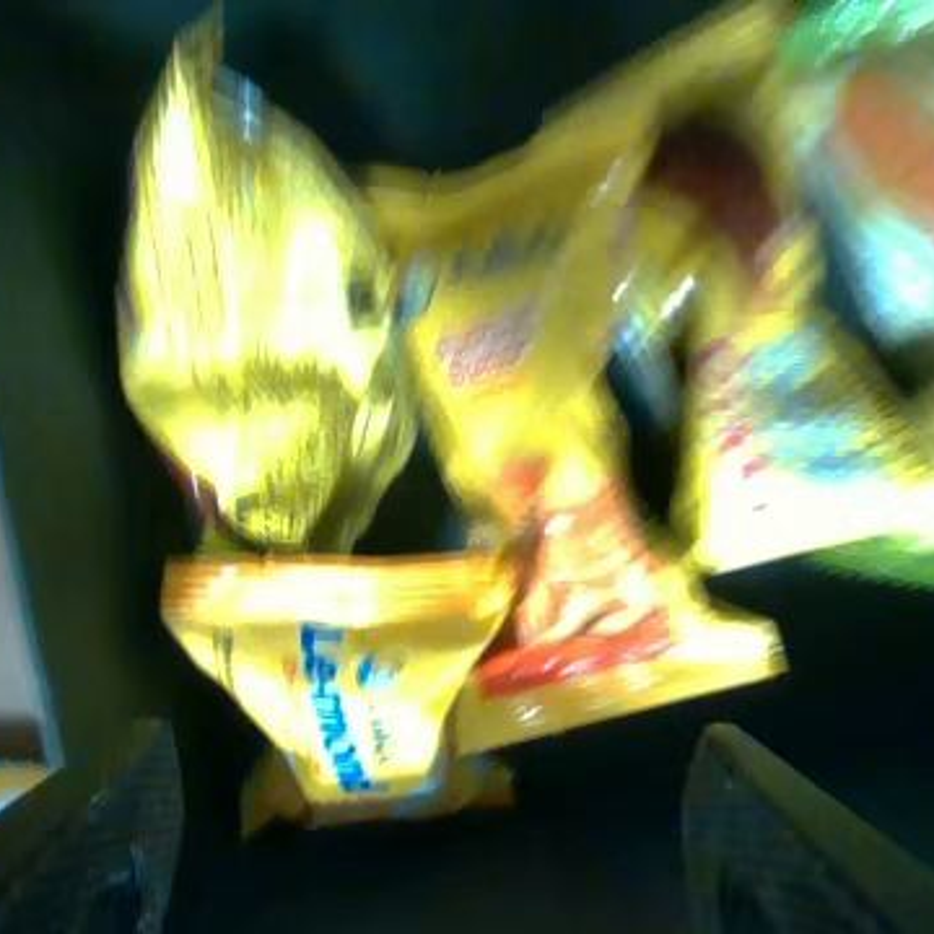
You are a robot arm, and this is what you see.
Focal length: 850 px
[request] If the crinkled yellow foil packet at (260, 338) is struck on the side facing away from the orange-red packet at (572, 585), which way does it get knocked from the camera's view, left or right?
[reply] Right.
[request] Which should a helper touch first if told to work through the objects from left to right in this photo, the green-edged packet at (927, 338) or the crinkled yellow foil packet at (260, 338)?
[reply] The crinkled yellow foil packet.
